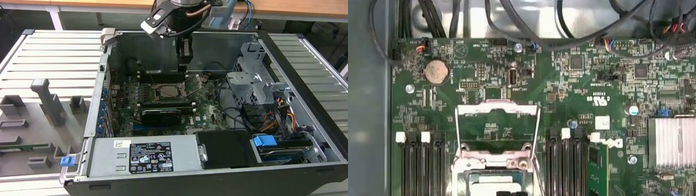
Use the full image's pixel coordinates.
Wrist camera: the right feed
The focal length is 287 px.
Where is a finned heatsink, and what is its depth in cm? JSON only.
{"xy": [677, 142], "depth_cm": 24.1}
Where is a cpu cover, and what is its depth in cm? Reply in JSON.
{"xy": [478, 109], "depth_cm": 24.6}
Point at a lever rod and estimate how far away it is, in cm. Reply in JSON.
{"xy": [535, 165], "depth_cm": 24.0}
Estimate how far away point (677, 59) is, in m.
0.254
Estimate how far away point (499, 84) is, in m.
0.250
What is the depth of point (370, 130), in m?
0.211
